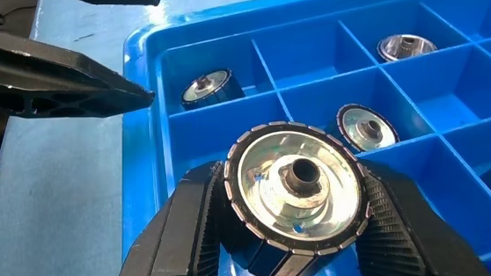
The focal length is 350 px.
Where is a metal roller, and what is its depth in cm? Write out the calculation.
Position in the image: (296, 203)
Endpoints: (225, 199), (368, 206)
Span in the image = √((368 - 225)² + (206 - 199)²) = 143 px
Physical span ≈ 3.4 cm
Depth = focal length × physical span / span in the image = 350 × 3.4 / 143 = 8.3 cm
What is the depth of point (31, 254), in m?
0.178
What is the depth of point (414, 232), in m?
0.065
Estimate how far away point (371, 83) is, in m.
0.195
